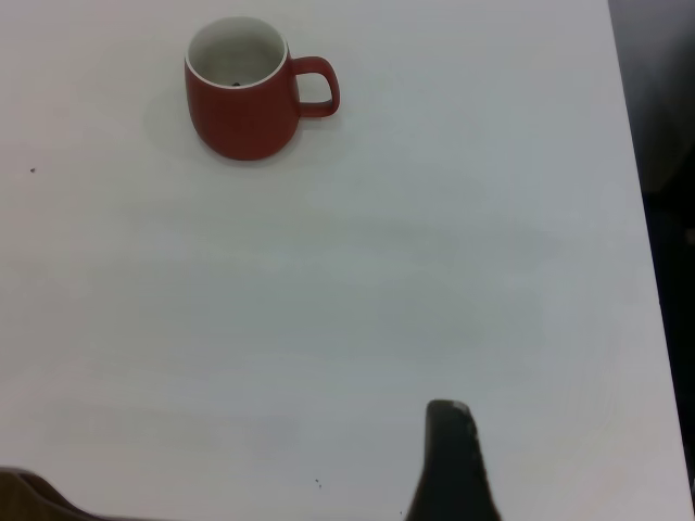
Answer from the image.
- How far off is the point at 41,504 from whoever took this picture (inches)? Round it.
- The depth is 18 inches.
- How far off is the point at 514,130 from whoever took this picture (inches)? Round it.
- The depth is 24 inches.
- How far off is the point at 84,417 from whoever took this picture (inches)? Round it.
- The depth is 19 inches.
- How far off is the point at 585,168 from whoever took this picture (inches)? Round it.
- The depth is 23 inches.
